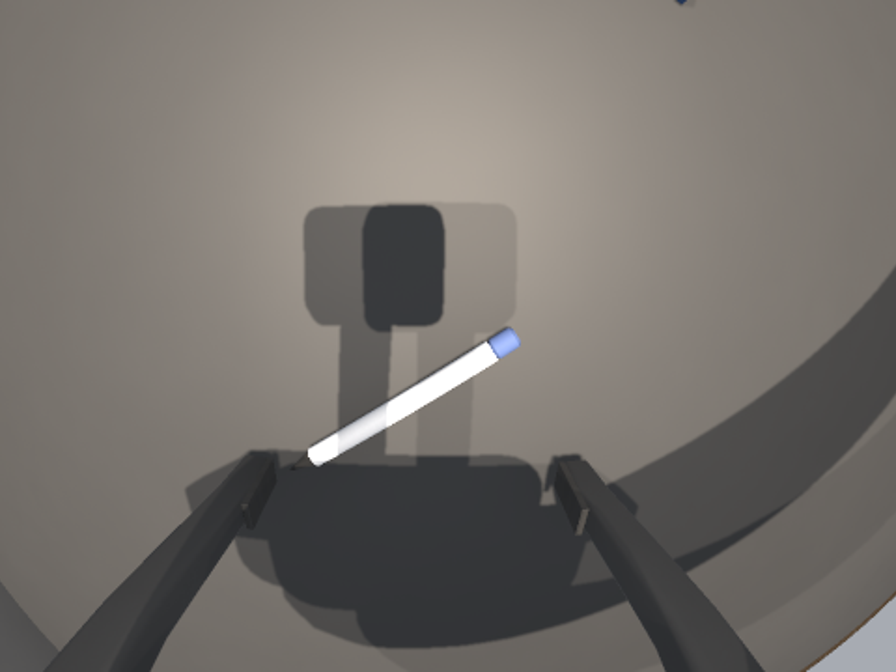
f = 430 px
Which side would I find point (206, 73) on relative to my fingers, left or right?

left

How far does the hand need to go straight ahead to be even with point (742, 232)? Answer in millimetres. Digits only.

10

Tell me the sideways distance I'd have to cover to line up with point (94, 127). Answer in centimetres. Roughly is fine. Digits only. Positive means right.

-12

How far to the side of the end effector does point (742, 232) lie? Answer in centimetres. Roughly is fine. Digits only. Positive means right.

12

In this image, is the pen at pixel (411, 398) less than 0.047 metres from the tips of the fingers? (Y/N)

Y

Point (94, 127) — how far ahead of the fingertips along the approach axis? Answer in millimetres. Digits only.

10

